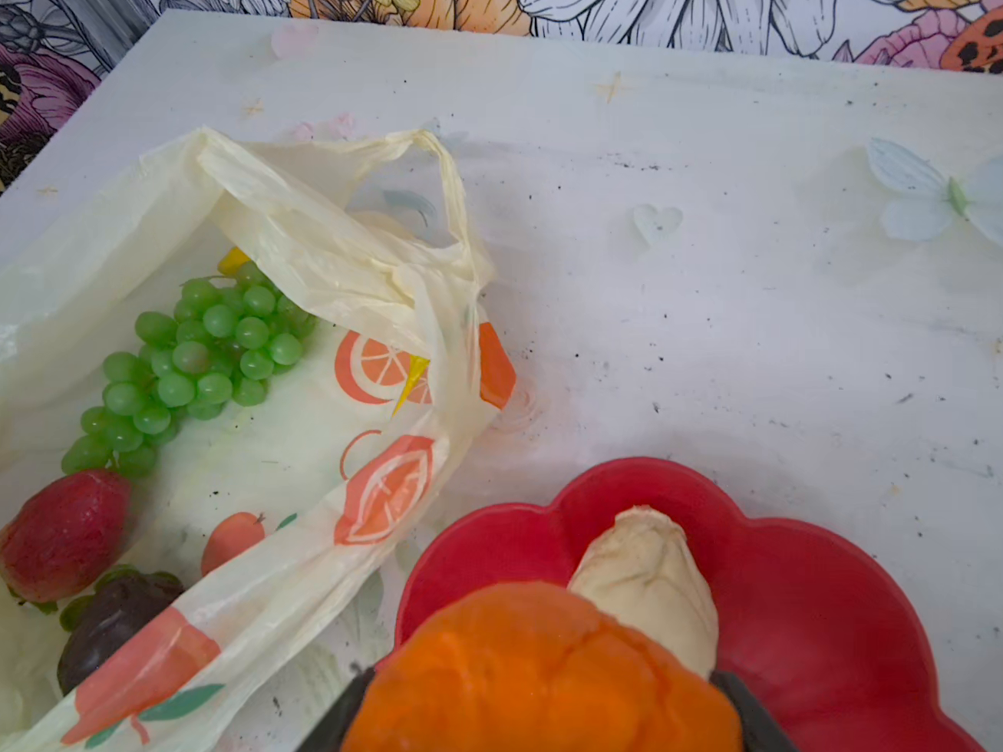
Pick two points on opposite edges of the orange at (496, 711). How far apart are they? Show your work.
Physical size ≈ 5.4 cm
Edge pixels: (359, 711), (734, 711)
Apparent size = 734 - 359 = 375 px
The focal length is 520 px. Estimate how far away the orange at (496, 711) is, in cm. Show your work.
Depth = focal length · physical size / apparent size = 520 · 5.4 / 375 = 7.5 cm
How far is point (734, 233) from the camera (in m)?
0.34
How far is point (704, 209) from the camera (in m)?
0.35
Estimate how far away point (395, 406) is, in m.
0.33
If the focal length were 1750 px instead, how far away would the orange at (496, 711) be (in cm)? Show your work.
Depth = focal length · physical size / apparent size = 1750 · 5.4 / 375 = 25.2 cm
